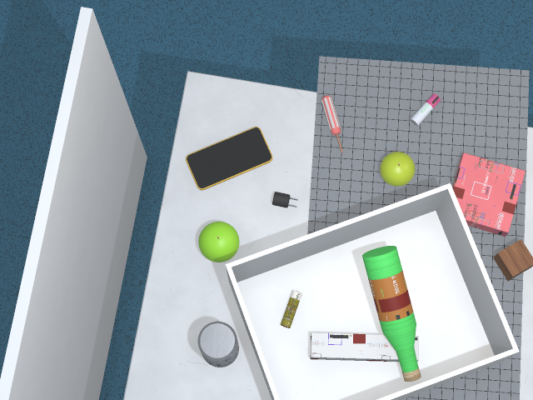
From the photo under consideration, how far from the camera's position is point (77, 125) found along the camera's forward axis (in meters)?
2.24

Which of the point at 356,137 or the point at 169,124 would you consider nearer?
the point at 356,137

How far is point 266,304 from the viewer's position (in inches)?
90.81

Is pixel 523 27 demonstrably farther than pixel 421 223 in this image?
Yes

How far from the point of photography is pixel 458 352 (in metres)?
2.29

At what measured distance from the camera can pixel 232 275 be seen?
84.62 inches

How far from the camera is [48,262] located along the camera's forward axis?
2191 mm

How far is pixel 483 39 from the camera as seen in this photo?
322.1cm

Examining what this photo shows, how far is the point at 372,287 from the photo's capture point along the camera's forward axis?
2.20m

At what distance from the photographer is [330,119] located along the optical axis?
2.37 m

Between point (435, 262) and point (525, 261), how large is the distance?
157 mm

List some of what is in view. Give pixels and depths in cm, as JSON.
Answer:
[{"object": "battery", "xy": [425, 109], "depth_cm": 236.9}, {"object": "can", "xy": [218, 344], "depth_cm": 217.4}]

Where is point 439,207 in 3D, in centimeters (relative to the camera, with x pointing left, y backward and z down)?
(-30.5, -230.4, 1.4)

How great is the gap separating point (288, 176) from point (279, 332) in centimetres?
28.4

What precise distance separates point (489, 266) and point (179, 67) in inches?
45.84

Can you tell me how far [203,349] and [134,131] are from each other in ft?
2.76

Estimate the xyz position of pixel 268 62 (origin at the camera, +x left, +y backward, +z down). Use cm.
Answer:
(-0.5, -321.0, -33.7)
